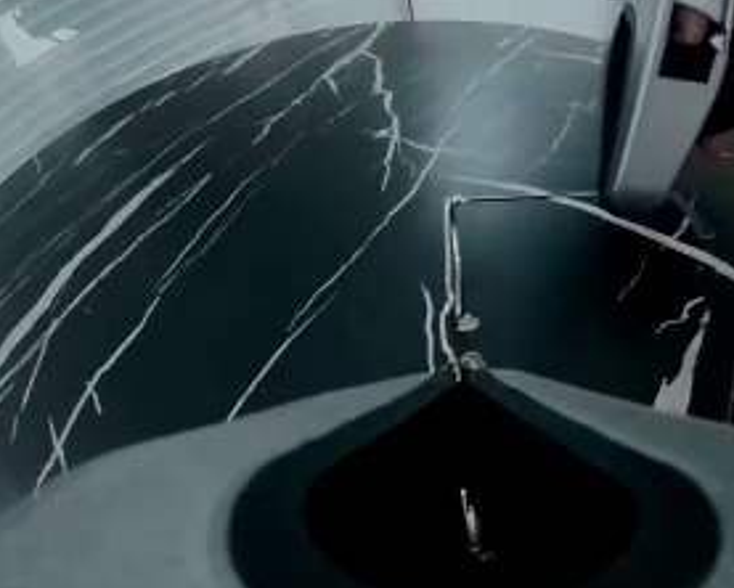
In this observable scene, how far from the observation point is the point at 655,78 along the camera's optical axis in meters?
0.101

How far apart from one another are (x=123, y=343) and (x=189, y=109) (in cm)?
25.0

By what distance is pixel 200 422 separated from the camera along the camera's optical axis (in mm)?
181

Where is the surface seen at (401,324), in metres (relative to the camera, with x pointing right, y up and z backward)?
(0.015, -0.014, -0.183)

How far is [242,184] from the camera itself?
268mm

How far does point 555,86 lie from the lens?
0.835 feet

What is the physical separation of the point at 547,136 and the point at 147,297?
26.4cm

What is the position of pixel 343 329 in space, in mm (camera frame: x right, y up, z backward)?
(-11, -16, -189)

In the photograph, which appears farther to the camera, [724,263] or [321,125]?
[321,125]

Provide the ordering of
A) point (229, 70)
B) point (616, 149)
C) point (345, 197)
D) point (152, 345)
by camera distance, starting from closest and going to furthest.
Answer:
point (616, 149)
point (152, 345)
point (345, 197)
point (229, 70)

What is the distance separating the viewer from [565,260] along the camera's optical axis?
0.578ft

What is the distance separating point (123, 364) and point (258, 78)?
0.296 meters

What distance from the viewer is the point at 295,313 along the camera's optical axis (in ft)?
0.657

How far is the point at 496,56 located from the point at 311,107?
0.171m

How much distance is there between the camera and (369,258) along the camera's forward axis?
20.7cm

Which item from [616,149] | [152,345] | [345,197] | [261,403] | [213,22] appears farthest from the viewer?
[213,22]

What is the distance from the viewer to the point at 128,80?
0.443 meters

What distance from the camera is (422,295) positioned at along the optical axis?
0.188 meters

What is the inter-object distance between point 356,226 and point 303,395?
3.72 inches

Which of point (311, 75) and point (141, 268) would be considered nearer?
point (141, 268)

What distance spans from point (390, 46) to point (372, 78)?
69 millimetres

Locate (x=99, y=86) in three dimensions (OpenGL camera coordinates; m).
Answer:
(-0.347, 0.232, -0.427)
